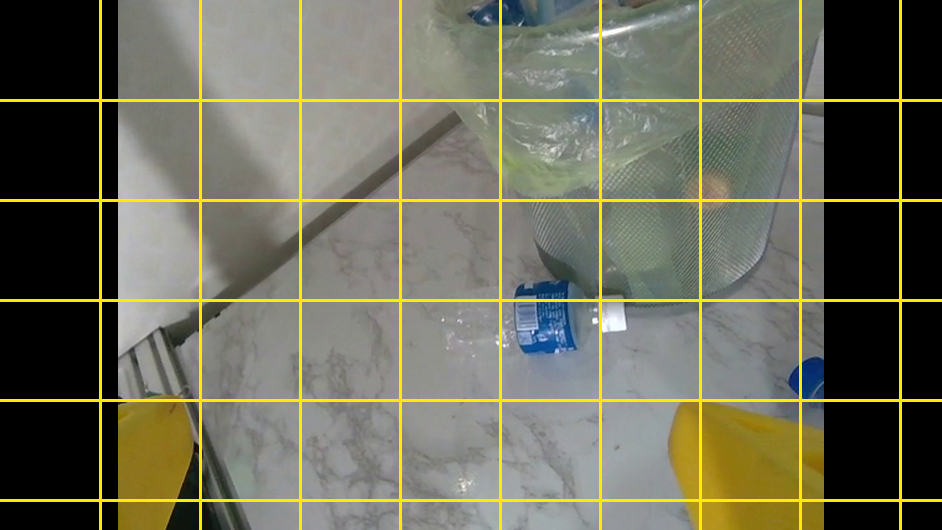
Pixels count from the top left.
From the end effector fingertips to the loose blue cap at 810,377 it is 35 centimetres.
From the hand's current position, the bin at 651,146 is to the right.
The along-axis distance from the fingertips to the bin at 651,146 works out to 22 centimetres.
